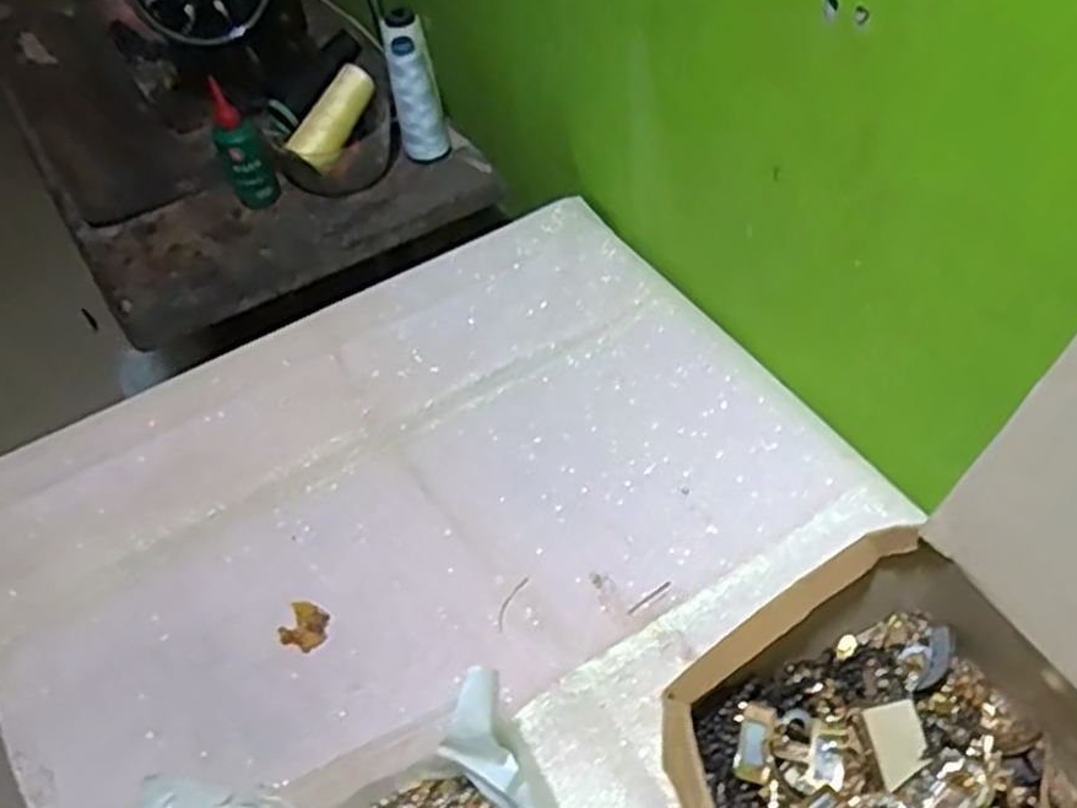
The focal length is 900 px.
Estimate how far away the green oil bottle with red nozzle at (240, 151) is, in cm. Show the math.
Opposite edges: (209, 78), (268, 208)
Physical size: about 13.7 cm
Size in the image = sqrt((268 - 209)^2 + (208 - 78)^2) = 143 px
Distance from the camera = focal length * physical size / size in the image = 900 * 13.7 / 143 = 86.2 cm
